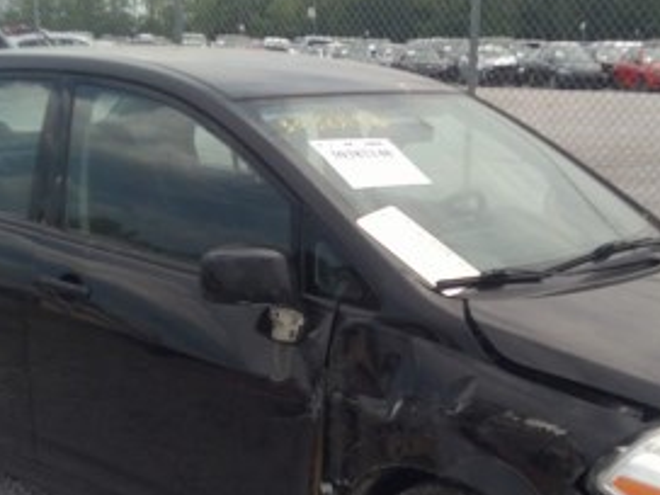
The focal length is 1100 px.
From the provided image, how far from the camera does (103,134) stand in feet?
11.6

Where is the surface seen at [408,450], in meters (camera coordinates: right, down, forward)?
(0.19, 0.49, 2.64)

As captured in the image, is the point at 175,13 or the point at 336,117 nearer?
the point at 336,117

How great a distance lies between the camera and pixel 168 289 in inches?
126

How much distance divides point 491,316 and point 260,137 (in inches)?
34.4

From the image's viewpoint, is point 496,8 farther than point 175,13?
No

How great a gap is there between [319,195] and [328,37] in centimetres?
629

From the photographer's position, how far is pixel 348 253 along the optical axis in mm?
2865

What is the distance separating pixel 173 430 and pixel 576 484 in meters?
1.30

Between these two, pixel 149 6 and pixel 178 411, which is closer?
pixel 178 411

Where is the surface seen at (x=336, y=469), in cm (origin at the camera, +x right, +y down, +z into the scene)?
(2, 58, 282)

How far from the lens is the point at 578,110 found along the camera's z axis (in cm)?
980

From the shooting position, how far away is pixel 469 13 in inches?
298

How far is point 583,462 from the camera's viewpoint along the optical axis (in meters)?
2.38

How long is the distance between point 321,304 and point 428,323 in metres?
0.33

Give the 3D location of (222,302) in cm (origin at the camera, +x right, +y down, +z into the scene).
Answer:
(-29, 15, 296)

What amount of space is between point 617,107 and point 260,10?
126 inches

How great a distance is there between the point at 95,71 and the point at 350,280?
128 cm

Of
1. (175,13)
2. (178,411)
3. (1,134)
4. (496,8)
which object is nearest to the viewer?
(178,411)

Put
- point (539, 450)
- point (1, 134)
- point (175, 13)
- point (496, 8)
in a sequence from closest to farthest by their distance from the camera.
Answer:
1. point (539, 450)
2. point (1, 134)
3. point (496, 8)
4. point (175, 13)

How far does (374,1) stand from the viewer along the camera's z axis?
8272mm

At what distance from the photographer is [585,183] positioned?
3.83m

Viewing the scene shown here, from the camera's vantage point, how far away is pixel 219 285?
9.45 feet
